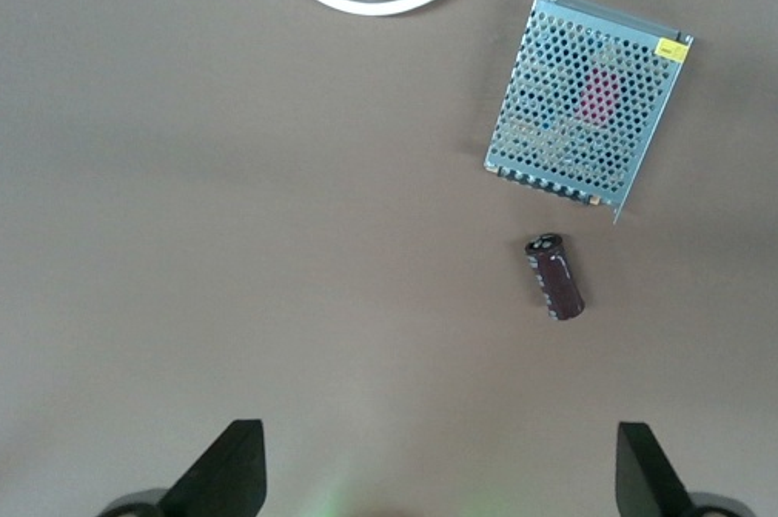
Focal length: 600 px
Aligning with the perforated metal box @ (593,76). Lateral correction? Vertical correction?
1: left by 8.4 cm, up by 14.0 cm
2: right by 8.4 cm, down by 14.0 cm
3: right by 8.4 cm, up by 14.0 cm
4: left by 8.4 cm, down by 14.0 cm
3: right by 8.4 cm, up by 14.0 cm
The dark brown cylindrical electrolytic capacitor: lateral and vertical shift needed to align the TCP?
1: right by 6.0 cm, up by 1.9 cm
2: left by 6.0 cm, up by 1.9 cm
1: right by 6.0 cm, up by 1.9 cm
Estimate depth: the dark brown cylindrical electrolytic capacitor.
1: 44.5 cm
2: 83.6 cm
1: 44.5 cm
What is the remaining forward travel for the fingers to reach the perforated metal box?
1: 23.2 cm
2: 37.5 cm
1: 23.2 cm
